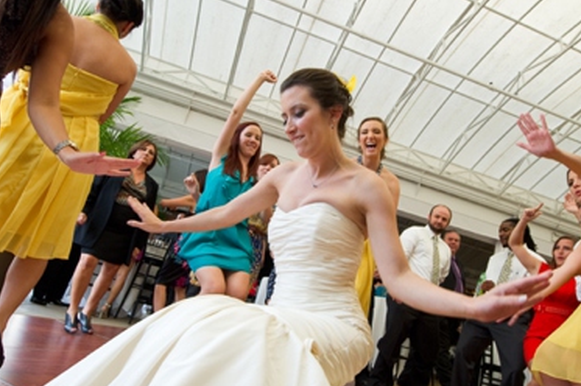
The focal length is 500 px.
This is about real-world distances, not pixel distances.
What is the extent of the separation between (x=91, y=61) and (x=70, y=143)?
34.2 inches

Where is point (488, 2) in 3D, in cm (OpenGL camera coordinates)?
(413, 396, -1053)

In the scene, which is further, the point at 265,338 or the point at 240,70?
the point at 240,70

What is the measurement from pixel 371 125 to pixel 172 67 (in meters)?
10.7

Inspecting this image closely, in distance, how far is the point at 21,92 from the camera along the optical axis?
2177 millimetres

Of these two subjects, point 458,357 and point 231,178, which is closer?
point 231,178

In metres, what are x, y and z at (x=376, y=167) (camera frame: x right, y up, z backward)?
(0.58, 0.17, -3.39)

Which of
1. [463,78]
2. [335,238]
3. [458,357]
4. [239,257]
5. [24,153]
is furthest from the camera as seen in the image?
[463,78]

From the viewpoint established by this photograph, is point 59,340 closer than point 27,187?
No

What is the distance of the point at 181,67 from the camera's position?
42.5ft

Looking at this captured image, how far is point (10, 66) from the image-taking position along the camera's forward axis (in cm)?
146

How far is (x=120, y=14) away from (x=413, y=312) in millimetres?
3380

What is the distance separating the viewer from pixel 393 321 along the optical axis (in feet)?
14.5

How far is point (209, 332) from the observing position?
1.03 m

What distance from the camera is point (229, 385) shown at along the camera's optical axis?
3.03 feet

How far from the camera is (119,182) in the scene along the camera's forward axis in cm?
451

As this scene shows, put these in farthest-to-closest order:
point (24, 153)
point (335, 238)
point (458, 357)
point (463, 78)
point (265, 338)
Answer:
point (463, 78), point (458, 357), point (24, 153), point (335, 238), point (265, 338)

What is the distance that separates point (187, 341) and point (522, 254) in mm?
3351

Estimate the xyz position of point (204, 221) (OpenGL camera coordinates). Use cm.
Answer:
(-35, -12, -202)

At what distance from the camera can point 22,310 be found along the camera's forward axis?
190 inches

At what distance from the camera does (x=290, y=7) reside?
10.4m

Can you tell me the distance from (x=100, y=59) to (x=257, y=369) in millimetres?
1709

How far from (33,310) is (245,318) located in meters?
4.91
